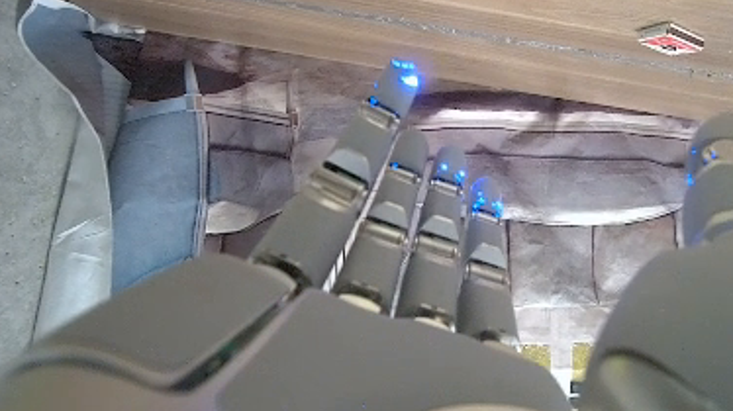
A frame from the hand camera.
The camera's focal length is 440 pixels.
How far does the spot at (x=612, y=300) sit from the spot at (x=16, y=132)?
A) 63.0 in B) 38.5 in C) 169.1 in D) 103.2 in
B)
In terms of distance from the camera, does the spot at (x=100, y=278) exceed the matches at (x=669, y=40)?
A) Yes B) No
A)
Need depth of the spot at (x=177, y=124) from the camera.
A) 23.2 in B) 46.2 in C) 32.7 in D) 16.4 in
C)
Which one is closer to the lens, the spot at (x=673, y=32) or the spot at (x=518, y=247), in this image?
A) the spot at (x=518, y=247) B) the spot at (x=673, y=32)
B)
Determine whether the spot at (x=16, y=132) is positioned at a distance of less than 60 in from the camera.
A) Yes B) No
A)
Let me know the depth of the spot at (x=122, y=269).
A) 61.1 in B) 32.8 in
B)
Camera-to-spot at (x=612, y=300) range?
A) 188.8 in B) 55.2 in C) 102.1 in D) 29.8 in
D)
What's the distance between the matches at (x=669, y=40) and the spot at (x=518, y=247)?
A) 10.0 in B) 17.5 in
B)
